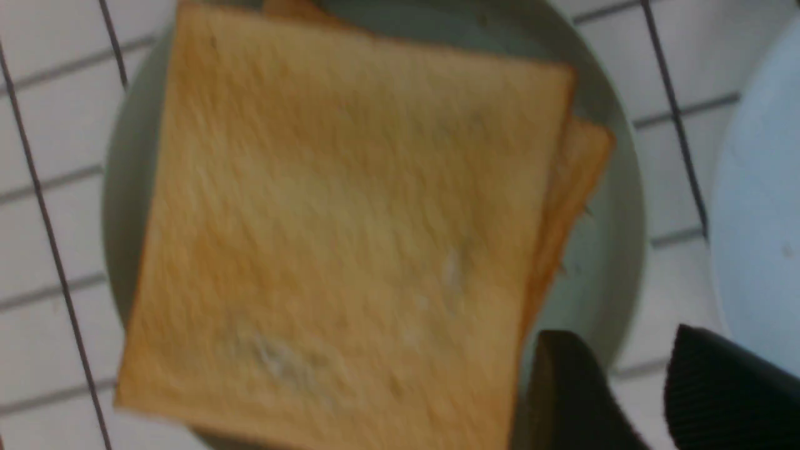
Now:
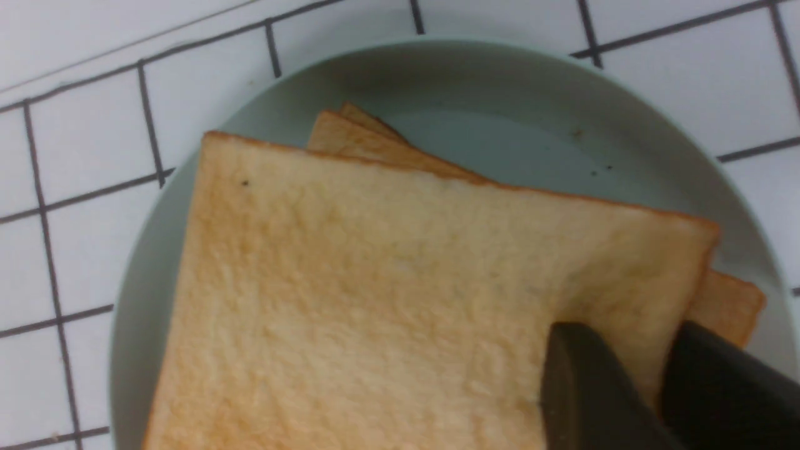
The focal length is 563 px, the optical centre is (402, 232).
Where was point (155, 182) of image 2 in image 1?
[113, 61]
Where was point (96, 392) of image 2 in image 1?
[77, 245]
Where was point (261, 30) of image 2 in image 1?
out of view
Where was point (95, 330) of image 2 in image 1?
[70, 192]
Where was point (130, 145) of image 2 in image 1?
[87, 27]
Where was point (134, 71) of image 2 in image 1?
out of view
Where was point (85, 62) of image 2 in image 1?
out of view
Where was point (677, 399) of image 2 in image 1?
on the gripper
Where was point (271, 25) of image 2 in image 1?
out of view
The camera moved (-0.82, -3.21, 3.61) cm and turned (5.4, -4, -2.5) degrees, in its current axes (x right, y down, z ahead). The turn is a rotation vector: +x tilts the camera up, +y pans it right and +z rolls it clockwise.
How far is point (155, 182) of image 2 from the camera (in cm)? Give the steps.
In image 1: (113, 61)
Lens distortion: small
Corrected for the turn = (113, 61) rotated by (-5.4, 4, 2.5) degrees = (173, 111)
Disparity in y = 111 - 182 = -71 px
Pixels from centre = 111 - 232 = -121 px
Depth = (focal length * move down - pixels from centre * move ahead) / disparity = (563 * (-3.21) - (-121) * 3.61) / (-71) = (-1807.23 - (-436.81)) / (-71) = -1370.42 / (-71) = 19.3 cm
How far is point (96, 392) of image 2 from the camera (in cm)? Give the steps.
In image 1: (77, 245)
Lens distortion: small
Corrected for the turn = (77, 245) rotated by (-5.4, 4, 2.5) degrees = (125, 284)
Disparity in y = 284 - 392 = -108 px
Pixels from centre = 284 - 232 = 52 px
Depth = (focal length * move down - pixels from centre * move ahead) / disparity = (563 * (-3.21) - 52 * 3.61) / (-108) = (-1807.23 - 187.72) / (-108) = -1994.95 / (-108) = 18.5 cm
